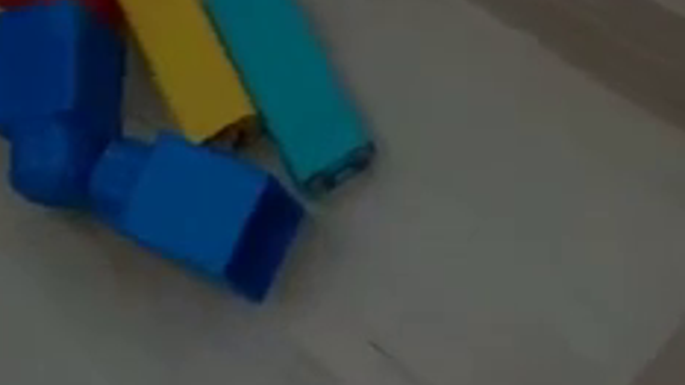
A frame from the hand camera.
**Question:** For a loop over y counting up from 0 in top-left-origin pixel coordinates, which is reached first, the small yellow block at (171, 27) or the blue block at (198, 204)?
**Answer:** the small yellow block

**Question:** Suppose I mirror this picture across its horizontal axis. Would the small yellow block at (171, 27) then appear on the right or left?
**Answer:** left

